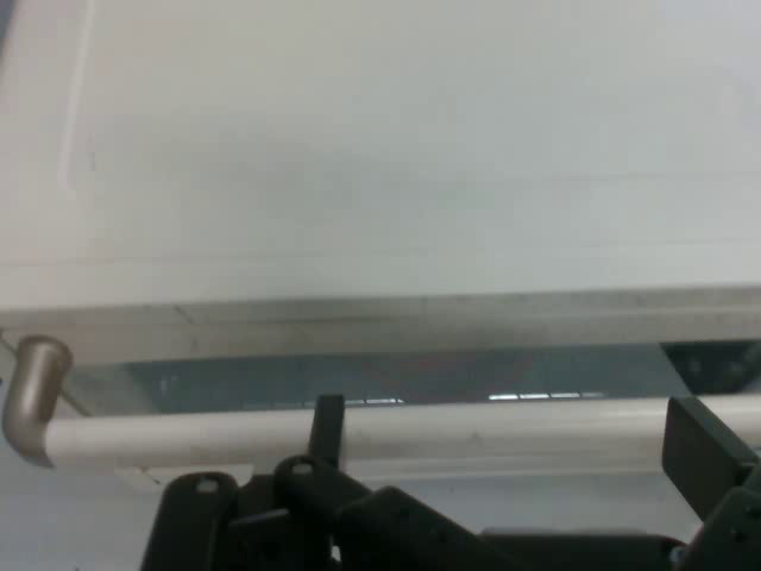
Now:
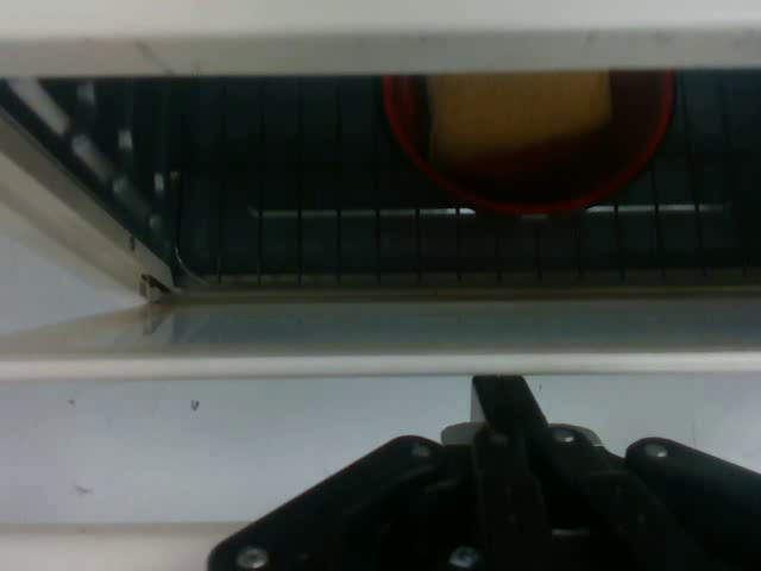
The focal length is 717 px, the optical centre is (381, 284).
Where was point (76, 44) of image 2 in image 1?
[145, 304]
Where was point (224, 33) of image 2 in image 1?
[228, 297]
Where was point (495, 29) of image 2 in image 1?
[377, 292]
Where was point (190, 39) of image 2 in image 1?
[210, 301]
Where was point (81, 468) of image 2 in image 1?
out of view
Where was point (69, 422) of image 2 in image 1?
out of view
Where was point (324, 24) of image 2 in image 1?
[283, 291]
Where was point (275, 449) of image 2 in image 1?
out of view
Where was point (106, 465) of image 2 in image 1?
out of view
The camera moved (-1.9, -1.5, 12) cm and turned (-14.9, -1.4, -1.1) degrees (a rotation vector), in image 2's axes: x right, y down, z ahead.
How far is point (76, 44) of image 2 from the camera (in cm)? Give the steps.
In image 1: (145, 304)
Lens distortion: small
Without the rotation = (145, 304) rotated by (14.9, 1.4, 1.1) degrees = (160, 111)
Shift in x = 160 - 76 = 84 px
Pixels from centre = 160 - 381 = -221 px
Depth = (focal length × move right - pixels from centre × move ahead) / shift = (717 × (-1.9) - (-221) × 12) / 84 = (-1362.3 - (-2652)) / 84 = 1289.7 / 84 = 15.4 cm
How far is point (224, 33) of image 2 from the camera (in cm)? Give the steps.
In image 1: (228, 297)
Lens distortion: small
Without the rotation = (228, 297) rotated by (14.9, 1.4, 1.1) degrees = (244, 105)
Shift in y = 105 - 33 = 72 px
Pixels from centre = 105 - 284 = -179 px
Depth = (focal length × move down - pixels from centre × move ahead) / shift = (717 × (-1.5) - (-179) × 12) / 72 = (-1075.5 - (-2148)) / 72 = 1072.5 / 72 = 14.9 cm
